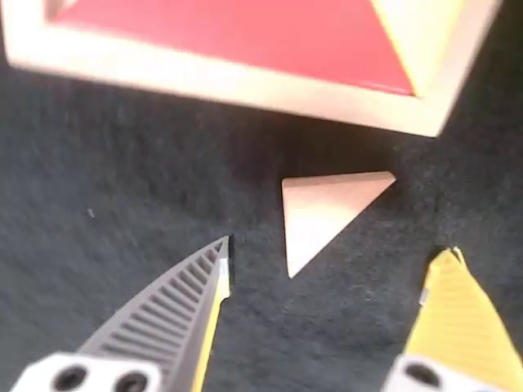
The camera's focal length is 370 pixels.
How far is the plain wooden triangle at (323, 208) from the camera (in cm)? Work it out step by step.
Actual span: about 2.5 cm
Edges: (295, 178), (343, 228)
Span in the image = sqrt((343 - 295)^2 + (228 - 178)^2) = 69 px
Depth = focal length * actual span / span in the image = 370 * 2.5 / 69 = 13.4 cm
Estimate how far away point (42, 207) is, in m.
0.129
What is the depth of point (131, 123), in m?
0.115
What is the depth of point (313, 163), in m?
0.121
